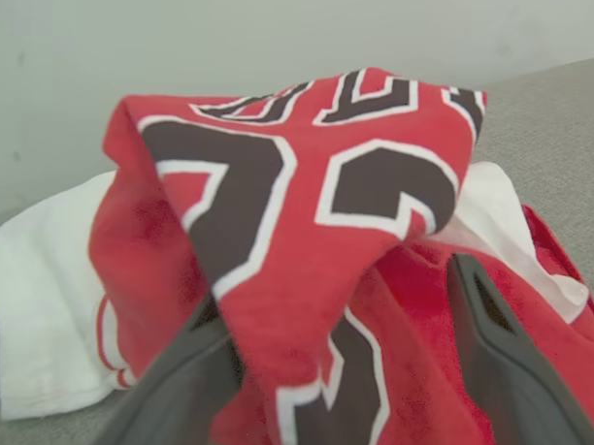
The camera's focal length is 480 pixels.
[request] How far is pixel (383, 23) from me, looking through this camera?
[reply] 609 mm
[request] So is pixel (107, 1) further from the camera than 200 mm, would you say? Write 1 for yes and 0 for no.
[reply] 1
[request] If I'm looking through this camera, how far away is pixel (591, 146)?
[reply] 292 mm
[request] Of pixel (226, 37) and pixel (459, 72), which one is farther from the camera?
[reply] Pixel (459, 72)
[request] Camera distance of pixel (178, 3)?
[reply] 489 mm
[request] At what distance from the camera does pixel (99, 105) appear?
[reply] 507 mm
[request] how far pixel (99, 105) from pixel (383, 23)
[reply] 353 mm
